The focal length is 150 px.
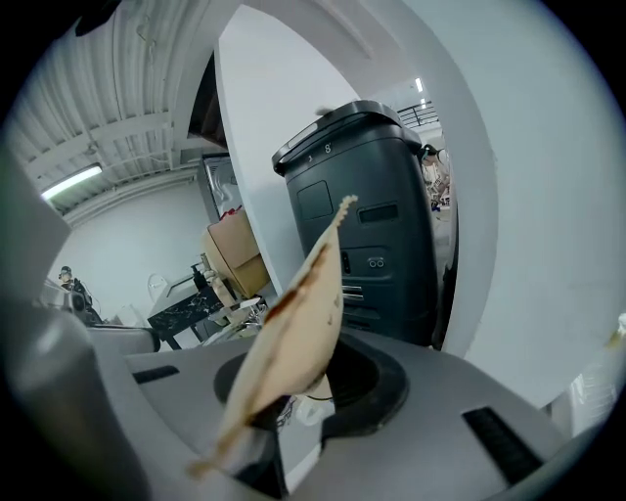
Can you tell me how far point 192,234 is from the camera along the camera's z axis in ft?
7.851

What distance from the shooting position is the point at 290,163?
0.535 m

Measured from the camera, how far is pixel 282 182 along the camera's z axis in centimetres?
82.6

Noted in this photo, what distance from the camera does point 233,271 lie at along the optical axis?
2.460 ft

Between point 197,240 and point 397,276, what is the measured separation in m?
3.289

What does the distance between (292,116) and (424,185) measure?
1063 mm

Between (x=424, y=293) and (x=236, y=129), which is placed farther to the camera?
(x=236, y=129)

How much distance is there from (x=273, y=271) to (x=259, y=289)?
0.591 ft

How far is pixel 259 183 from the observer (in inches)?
28.55

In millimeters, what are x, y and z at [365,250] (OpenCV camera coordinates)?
(172, -3, 480)

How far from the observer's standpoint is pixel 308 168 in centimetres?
50.0

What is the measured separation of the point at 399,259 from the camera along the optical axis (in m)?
0.428

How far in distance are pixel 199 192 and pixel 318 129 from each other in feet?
10.824

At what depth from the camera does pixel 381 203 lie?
1.315 ft

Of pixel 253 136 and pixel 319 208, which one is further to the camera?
pixel 253 136

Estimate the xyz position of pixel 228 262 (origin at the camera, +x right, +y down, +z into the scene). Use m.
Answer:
(-0.455, 0.063, 0.716)

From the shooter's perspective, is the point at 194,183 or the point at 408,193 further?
the point at 194,183
